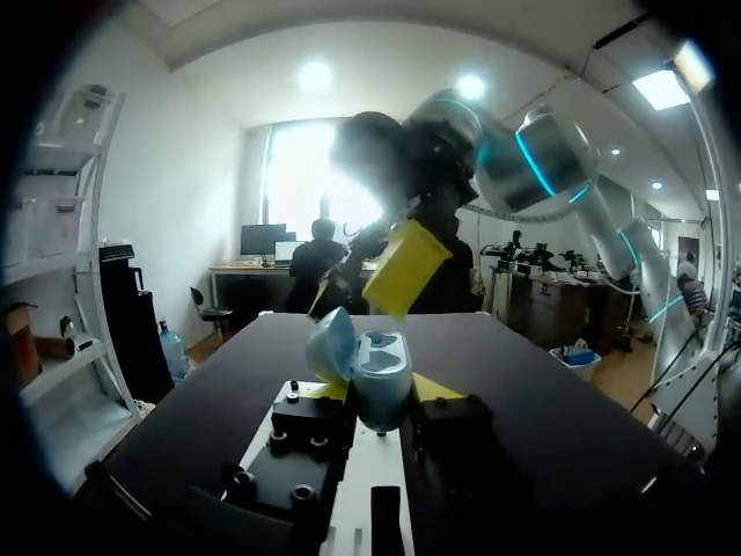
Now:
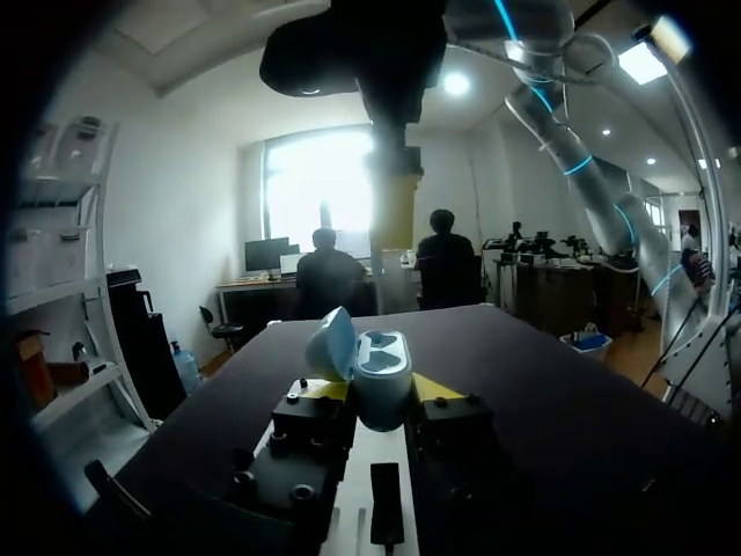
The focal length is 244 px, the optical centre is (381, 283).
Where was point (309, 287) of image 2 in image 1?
[303, 277]
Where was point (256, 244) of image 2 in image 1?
[253, 229]
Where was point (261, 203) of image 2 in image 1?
[261, 187]
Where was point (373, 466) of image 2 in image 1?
[373, 489]
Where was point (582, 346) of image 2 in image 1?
[571, 362]
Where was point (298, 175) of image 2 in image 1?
[301, 162]
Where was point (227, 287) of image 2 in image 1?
[220, 270]
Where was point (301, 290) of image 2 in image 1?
[295, 279]
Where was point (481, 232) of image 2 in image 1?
[479, 237]
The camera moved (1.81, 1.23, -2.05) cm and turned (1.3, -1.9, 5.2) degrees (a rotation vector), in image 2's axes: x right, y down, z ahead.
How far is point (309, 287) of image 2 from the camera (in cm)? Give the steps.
Match in image 1: (303, 277)
Lens distortion: small
Corrected for the turn = (303, 277) rotated by (-1.3, 1.9, -5.2) degrees = (312, 289)
Parallax in x = 312 - 309 = 3 px, too small to triangulate
Estimated depth ≈ 177.8 cm
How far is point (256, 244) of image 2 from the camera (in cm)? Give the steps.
Match in image 1: (253, 229)
Lens distortion: too large to triangulate
Estimated depth ≈ 249.9 cm
